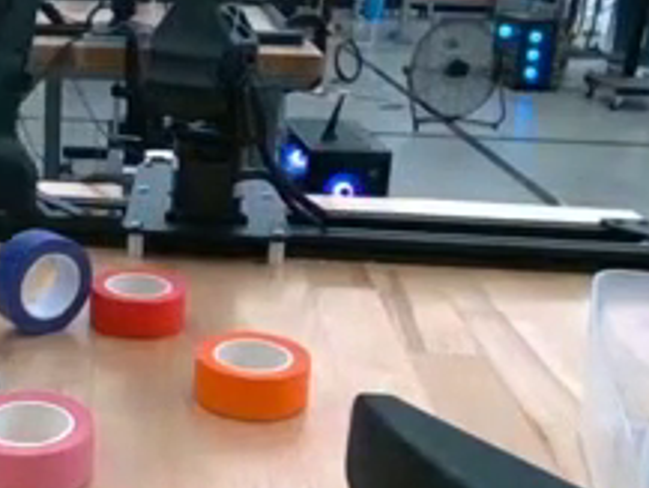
| farther object (the surface at (411,312) | the surface at (566,420)) | surface at (411,312) |
| farthest of the surface at (575,220) and the surface at (73,447) | surface at (575,220) |
| the surface at (453,88) vs the surface at (339,261) nearer | surface at (339,261) |
| the surface at (339,208) distance from lens (inches) | 32.9 |
| 3D distance between the surface at (575,220) and the surface at (339,261) (inches) | 7.9 |
